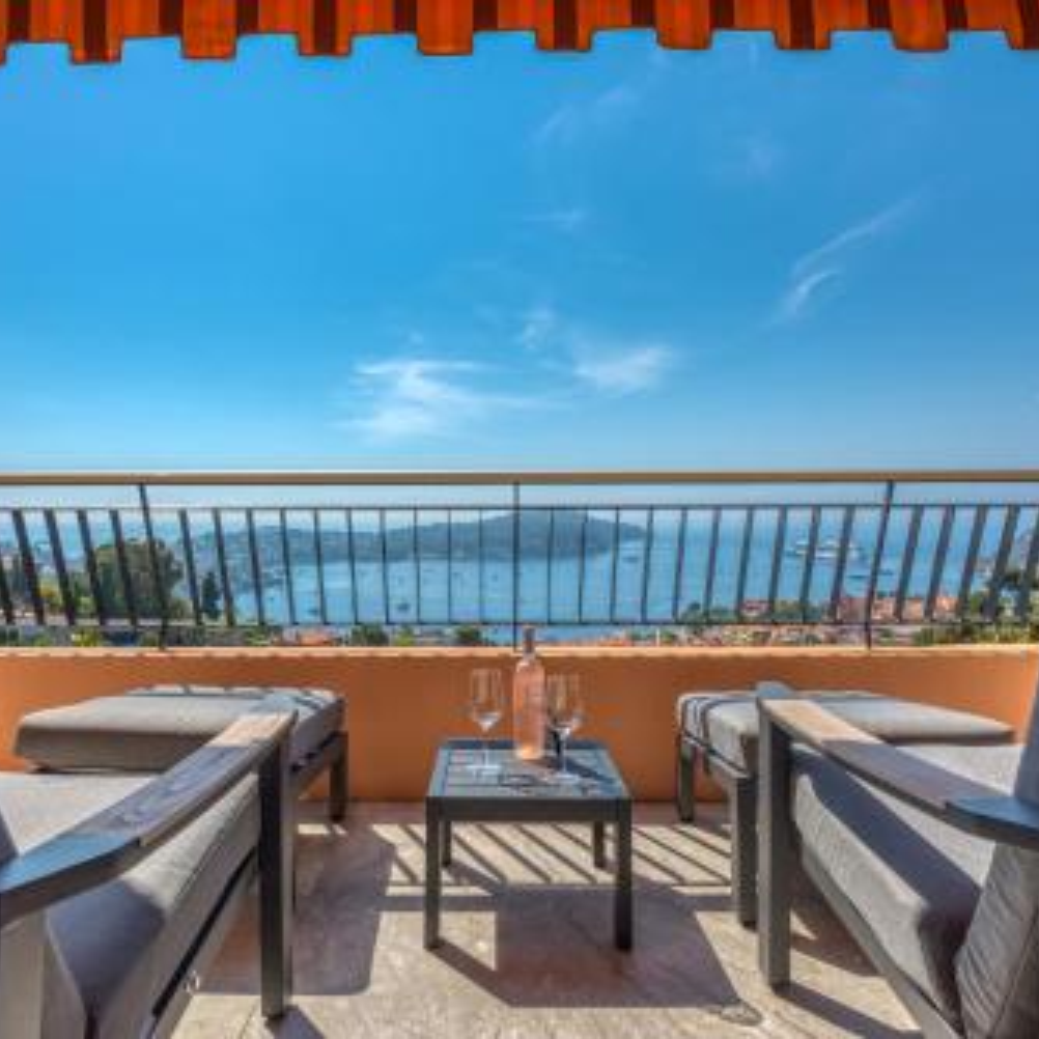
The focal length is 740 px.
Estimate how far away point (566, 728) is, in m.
2.172
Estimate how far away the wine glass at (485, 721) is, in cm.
220.9
